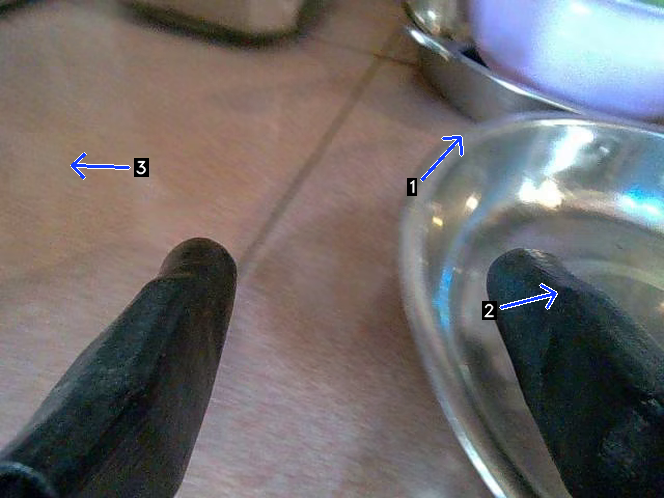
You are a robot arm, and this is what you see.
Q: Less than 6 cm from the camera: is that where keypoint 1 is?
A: No.
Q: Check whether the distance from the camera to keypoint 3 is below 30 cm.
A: Yes.
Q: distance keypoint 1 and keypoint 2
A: 7.8 cm.
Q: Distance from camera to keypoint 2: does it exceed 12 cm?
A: No.
